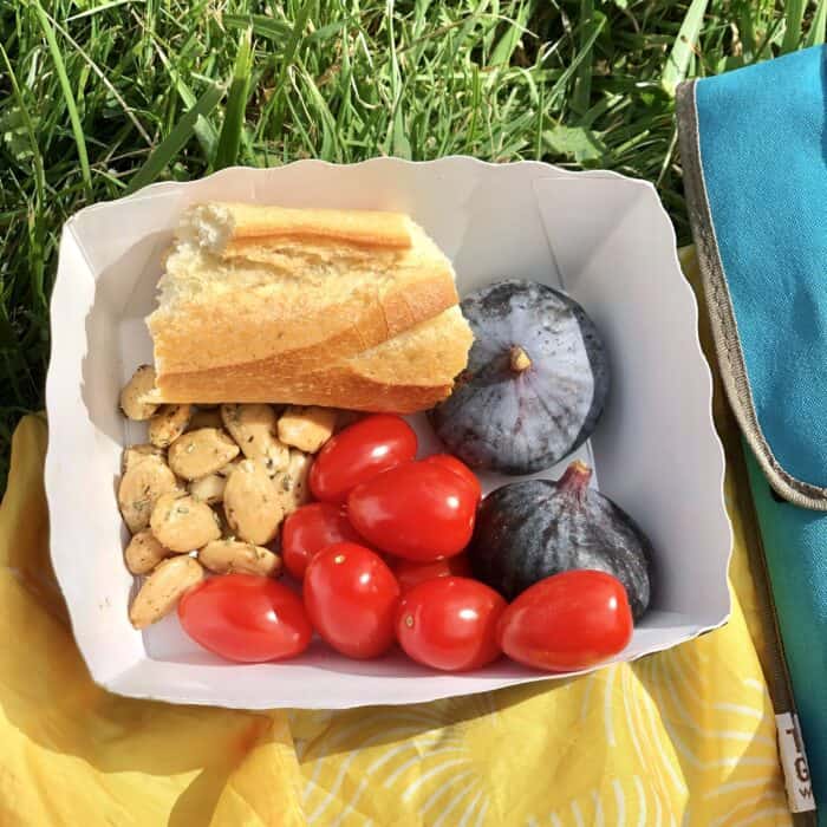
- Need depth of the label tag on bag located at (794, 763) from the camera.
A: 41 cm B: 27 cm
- A
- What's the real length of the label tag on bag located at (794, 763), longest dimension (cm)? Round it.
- 3 cm
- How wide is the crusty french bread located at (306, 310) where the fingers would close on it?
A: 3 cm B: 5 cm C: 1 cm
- B
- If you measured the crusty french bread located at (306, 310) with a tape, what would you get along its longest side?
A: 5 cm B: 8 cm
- B
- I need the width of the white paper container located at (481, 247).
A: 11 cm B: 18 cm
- B
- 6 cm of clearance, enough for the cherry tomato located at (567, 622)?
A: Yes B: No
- A
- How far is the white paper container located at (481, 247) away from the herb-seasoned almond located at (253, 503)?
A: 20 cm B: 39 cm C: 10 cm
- C
